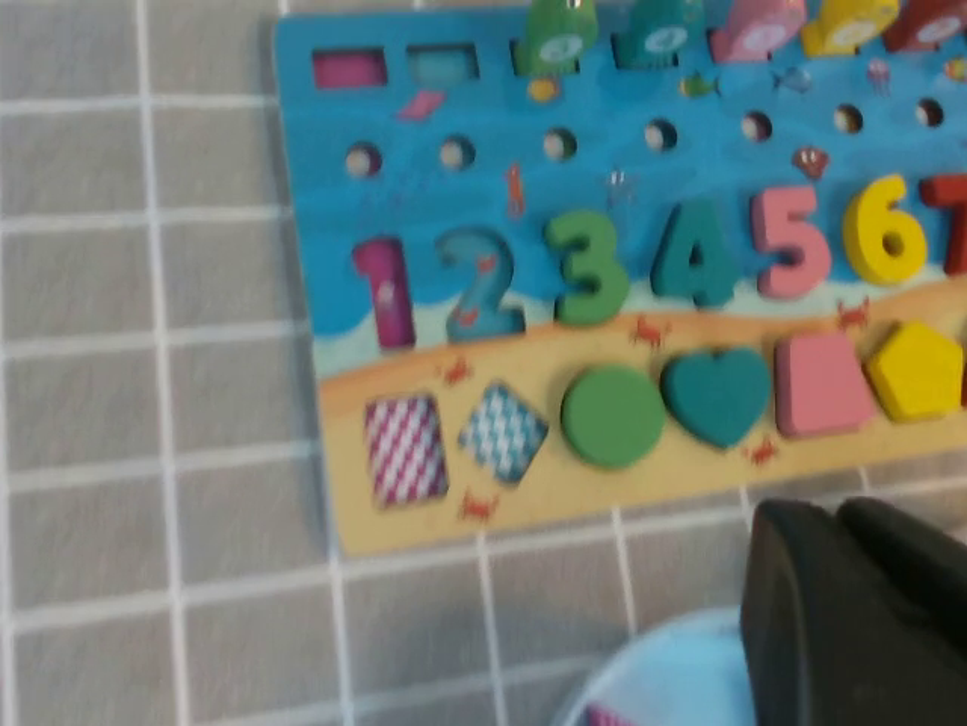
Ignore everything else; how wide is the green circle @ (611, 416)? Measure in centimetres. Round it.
3 cm
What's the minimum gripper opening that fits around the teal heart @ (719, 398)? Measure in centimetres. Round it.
4 cm
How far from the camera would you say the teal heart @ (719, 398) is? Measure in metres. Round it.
0.31 m
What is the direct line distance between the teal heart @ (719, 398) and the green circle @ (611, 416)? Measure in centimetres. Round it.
4 cm
